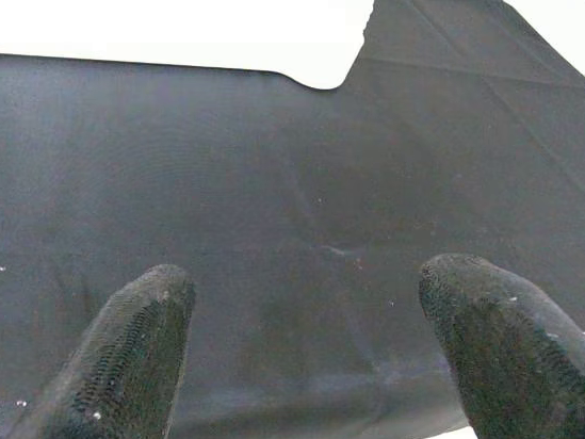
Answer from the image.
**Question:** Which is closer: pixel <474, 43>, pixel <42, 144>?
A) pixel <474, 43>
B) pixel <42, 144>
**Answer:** B

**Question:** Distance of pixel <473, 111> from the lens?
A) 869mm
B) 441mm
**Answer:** B

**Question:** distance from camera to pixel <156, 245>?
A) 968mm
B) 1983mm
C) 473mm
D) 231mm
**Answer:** D

